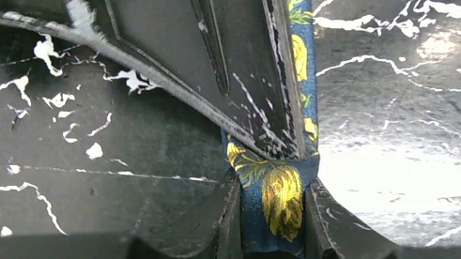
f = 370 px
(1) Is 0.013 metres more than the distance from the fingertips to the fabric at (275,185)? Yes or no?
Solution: No.
